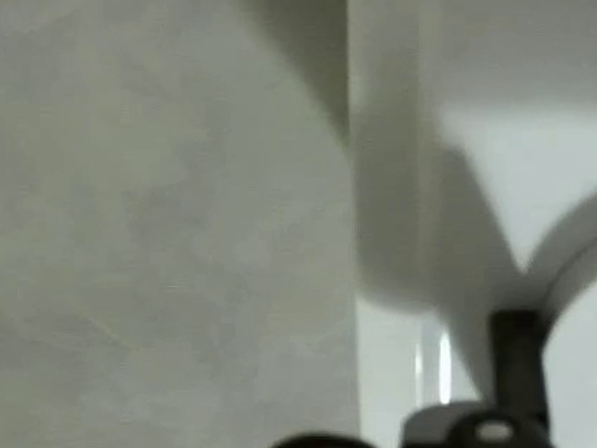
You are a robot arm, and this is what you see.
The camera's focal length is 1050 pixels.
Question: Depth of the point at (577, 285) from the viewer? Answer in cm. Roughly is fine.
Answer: 15 cm.

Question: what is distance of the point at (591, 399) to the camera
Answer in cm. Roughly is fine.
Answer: 15 cm.

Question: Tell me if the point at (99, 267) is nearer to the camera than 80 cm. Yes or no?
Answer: Yes.

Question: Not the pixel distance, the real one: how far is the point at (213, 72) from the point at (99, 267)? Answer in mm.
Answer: 77 mm.

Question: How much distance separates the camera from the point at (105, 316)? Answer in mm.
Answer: 369 mm.

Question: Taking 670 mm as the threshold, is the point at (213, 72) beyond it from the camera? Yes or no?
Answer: No.

